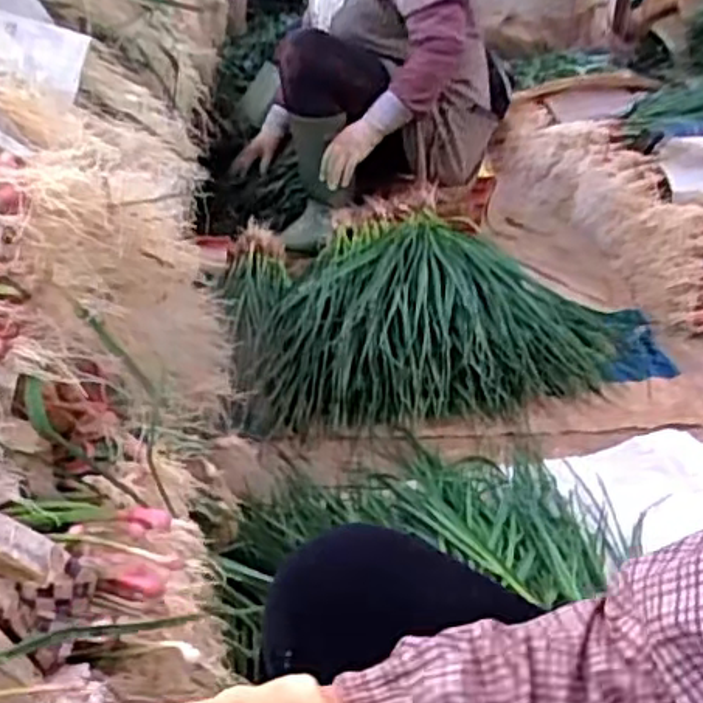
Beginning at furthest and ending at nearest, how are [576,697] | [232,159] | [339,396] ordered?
[232,159] → [339,396] → [576,697]

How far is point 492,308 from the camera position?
56.65 inches

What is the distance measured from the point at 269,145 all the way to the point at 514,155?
62.7 cm

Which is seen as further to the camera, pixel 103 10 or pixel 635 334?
pixel 635 334

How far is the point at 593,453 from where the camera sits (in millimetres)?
1304

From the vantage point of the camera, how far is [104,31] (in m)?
1.064

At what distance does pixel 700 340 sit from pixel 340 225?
72.9 cm

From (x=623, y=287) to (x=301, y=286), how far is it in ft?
2.137

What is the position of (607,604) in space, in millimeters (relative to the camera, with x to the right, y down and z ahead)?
(126, 125, 414)

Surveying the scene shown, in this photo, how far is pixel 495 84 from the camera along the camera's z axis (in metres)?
1.827

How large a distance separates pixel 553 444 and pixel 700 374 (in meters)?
0.357

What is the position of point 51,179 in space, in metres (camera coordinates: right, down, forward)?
(-0.216, -0.123, 0.639)

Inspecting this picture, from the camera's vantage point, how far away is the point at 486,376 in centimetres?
136.5

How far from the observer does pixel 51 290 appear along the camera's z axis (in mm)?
634

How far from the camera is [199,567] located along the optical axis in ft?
2.107

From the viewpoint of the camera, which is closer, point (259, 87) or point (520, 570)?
point (520, 570)

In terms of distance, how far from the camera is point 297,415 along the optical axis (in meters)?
1.392

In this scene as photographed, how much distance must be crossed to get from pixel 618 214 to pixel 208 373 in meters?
1.199

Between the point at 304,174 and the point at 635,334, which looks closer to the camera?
the point at 635,334

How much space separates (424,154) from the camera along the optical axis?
5.959 ft

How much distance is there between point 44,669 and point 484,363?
3.008 ft

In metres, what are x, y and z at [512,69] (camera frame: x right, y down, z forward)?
(0.497, -0.863, 2.709)

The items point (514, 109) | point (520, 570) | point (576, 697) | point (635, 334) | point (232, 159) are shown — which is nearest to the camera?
point (576, 697)
